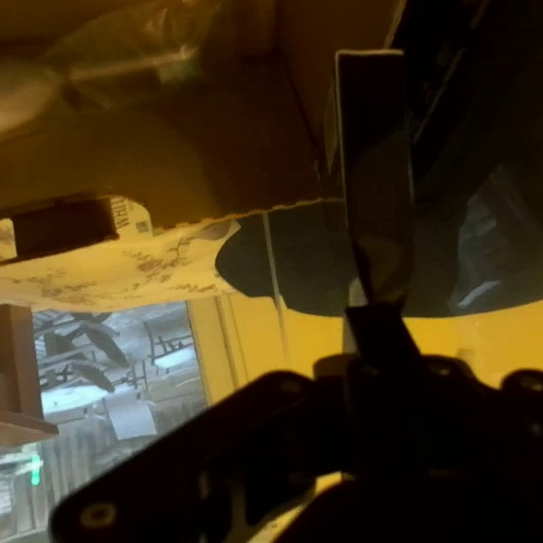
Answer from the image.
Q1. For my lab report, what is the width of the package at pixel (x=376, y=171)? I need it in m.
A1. 0.020 metres or so.

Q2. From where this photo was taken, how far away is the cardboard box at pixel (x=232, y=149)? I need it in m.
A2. Around 0.309 metres.

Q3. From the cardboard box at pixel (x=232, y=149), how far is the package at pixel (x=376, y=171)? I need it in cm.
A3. Somewhere around 15.8 centimetres.

